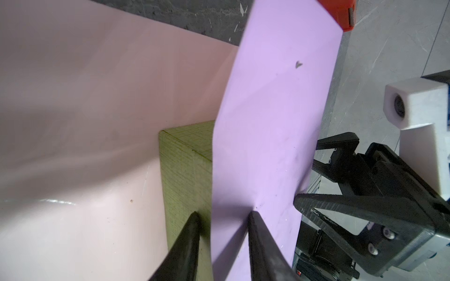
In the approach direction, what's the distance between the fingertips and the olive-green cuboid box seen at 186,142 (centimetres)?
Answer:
2 cm.
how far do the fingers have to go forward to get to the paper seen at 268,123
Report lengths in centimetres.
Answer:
1 cm.
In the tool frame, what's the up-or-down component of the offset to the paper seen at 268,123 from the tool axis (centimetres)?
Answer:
Up 6 cm.
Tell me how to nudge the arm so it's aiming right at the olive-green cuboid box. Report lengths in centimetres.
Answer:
Left 2 cm, up 4 cm.
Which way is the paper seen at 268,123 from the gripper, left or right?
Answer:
Right.
